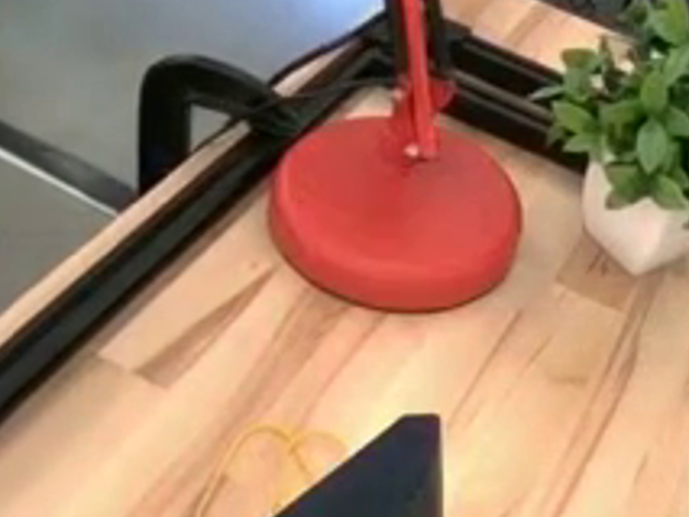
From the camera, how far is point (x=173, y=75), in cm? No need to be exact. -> 66 cm
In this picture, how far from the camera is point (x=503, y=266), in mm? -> 599 mm
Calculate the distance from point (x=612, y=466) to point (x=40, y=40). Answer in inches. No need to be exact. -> 76 in
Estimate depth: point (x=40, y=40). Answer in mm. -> 2229 mm
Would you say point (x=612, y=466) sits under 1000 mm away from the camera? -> yes
